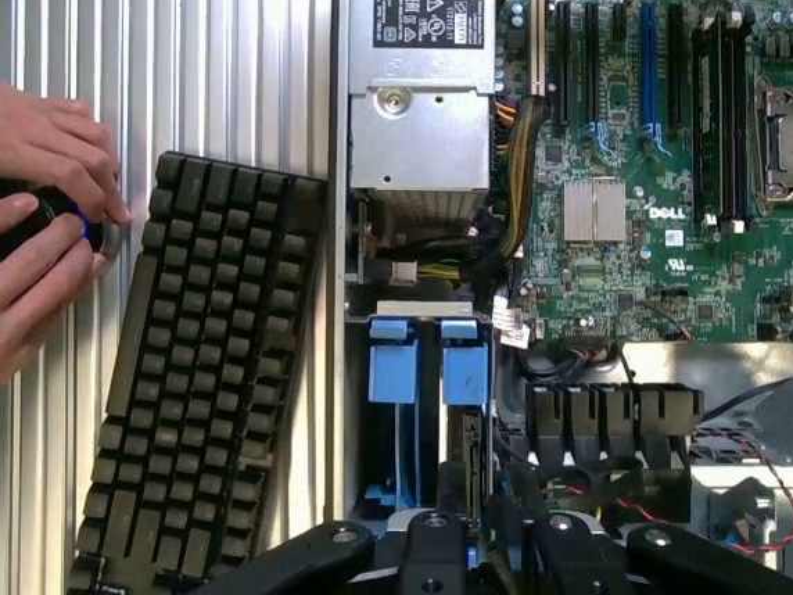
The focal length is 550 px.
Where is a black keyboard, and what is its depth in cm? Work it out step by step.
Pixel: (208, 352)
Edge pixels: (114, 369), (285, 406)
Apparent size = sqrt((285 - 114)^2 + (406 - 369)^2) = 175 px
Actual size: about 12.2 cm
Depth = focal length * actual size / apparent size = 550 * 12.2 / 175 = 38.3 cm
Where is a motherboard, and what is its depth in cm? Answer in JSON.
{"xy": [710, 192], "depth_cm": 37.9}
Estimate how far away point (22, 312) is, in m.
0.335
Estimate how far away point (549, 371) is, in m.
0.382
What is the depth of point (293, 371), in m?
0.395
